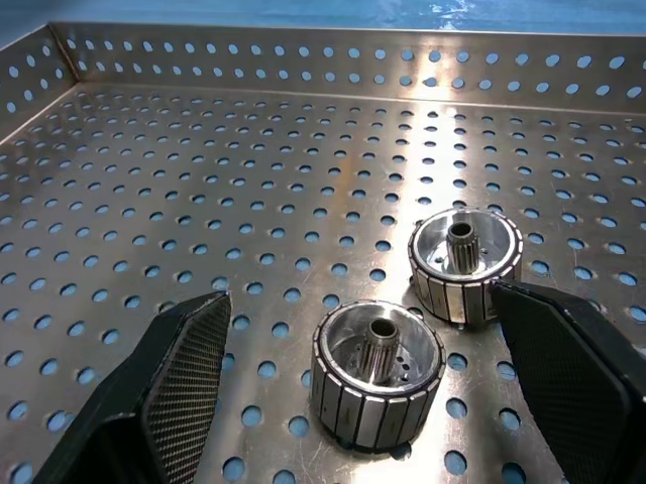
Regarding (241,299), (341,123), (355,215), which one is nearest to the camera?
(241,299)

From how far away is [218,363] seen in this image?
0.095 m

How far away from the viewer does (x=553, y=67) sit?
0.216m

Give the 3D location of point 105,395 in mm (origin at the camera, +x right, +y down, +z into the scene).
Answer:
(-35, 24, 62)

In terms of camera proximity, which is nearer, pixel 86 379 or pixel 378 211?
pixel 86 379

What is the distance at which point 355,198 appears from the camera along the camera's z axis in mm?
187

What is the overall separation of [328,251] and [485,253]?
0.206ft

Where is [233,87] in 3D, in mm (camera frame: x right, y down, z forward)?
(-62, -110, 272)

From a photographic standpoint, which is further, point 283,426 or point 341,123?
point 341,123

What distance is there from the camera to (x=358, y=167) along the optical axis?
202 mm

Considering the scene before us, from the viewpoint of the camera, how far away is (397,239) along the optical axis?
0.167 m

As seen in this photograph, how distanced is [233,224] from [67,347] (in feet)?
0.265

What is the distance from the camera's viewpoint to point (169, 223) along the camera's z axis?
186 millimetres

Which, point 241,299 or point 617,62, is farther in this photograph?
point 617,62

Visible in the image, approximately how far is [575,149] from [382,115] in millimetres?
104

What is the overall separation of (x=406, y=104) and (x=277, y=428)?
0.197 metres

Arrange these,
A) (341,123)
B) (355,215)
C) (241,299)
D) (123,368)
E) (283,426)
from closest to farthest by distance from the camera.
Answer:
1. (123,368)
2. (283,426)
3. (241,299)
4. (355,215)
5. (341,123)

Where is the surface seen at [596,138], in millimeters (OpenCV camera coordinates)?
(143, -56, 203)

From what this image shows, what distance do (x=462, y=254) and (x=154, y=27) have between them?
0.253 meters

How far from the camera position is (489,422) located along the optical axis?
0.116 metres

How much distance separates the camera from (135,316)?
152mm

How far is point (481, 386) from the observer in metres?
0.123

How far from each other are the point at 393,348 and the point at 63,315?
131mm
